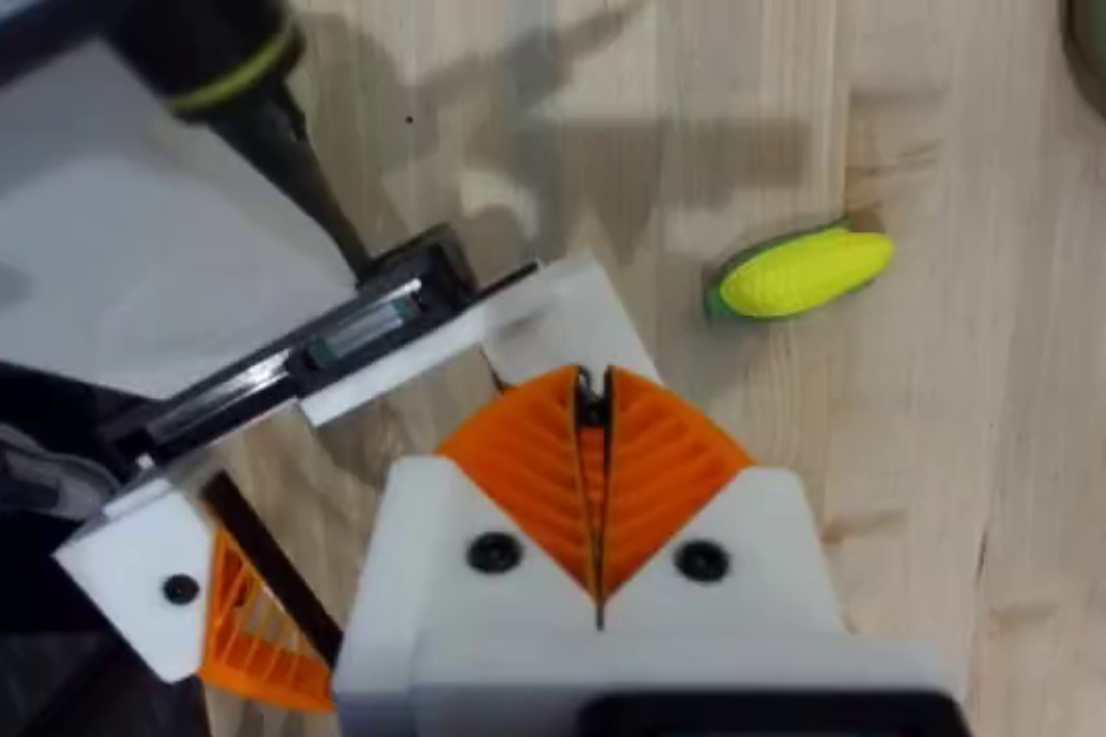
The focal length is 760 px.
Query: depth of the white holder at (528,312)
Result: The distance from the camera to the white holder at (528,312) is 20.0 centimetres.
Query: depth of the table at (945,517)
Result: The distance from the camera to the table at (945,517) is 41.7 centimetres.
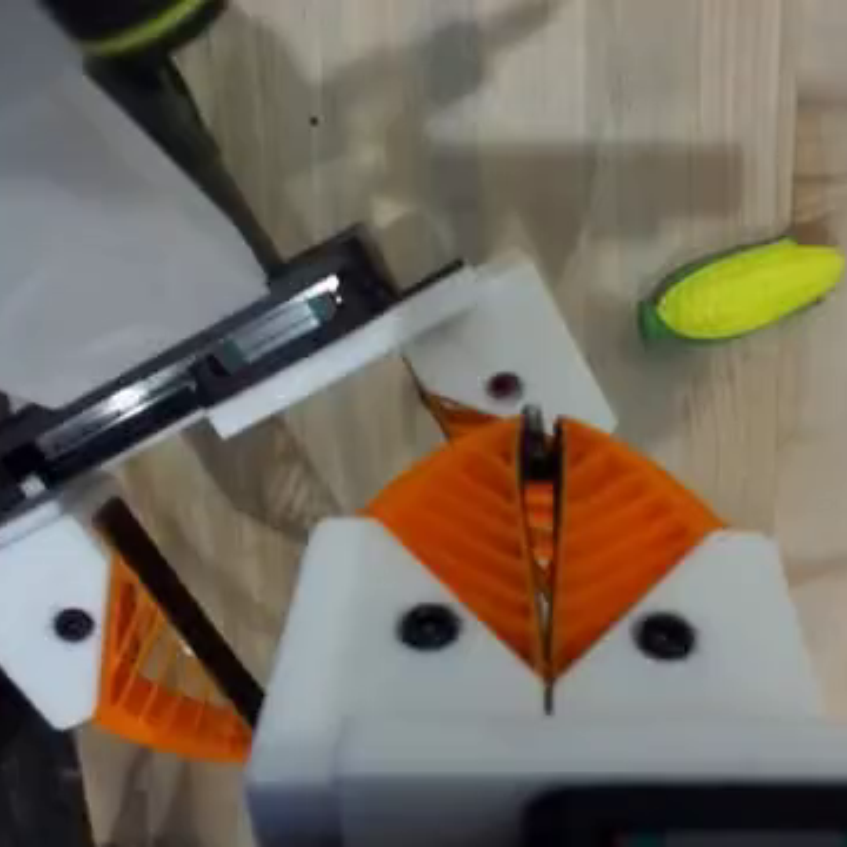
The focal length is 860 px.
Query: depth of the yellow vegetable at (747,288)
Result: The distance from the camera to the yellow vegetable at (747,288) is 36.6 centimetres.
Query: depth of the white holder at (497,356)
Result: The distance from the camera to the white holder at (497,356) is 22.2 centimetres.
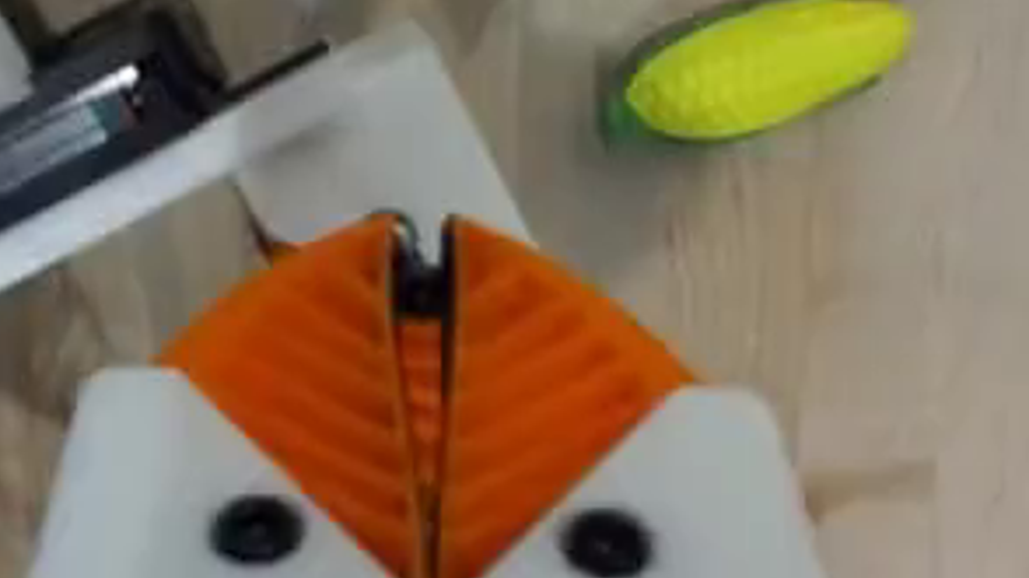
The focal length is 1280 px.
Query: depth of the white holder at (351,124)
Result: The distance from the camera to the white holder at (351,124) is 21.0 centimetres.
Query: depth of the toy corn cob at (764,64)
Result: The distance from the camera to the toy corn cob at (764,64) is 35.9 centimetres.
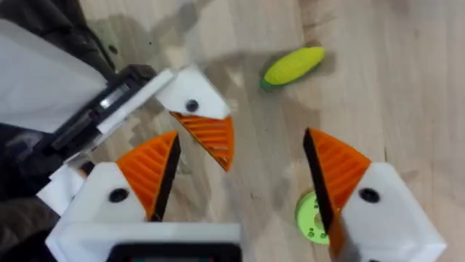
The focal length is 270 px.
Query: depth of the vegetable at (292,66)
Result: The distance from the camera to the vegetable at (292,66) is 34.5 centimetres.
